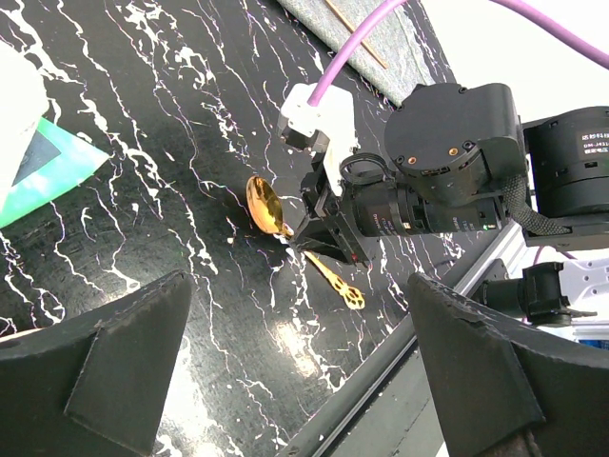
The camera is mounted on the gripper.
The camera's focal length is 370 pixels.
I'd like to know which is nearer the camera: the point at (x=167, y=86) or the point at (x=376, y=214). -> The point at (x=376, y=214)
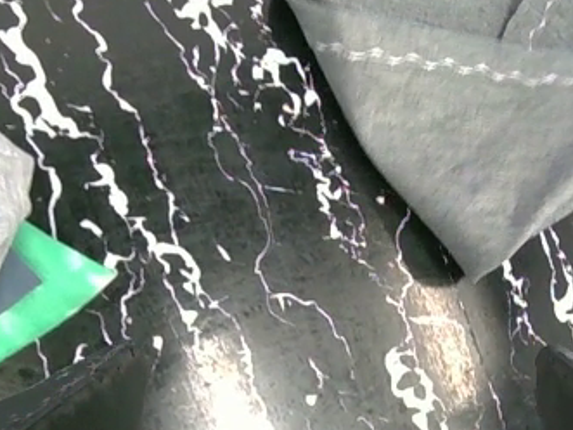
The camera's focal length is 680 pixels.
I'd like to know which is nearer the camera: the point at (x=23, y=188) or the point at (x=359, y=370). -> The point at (x=23, y=188)
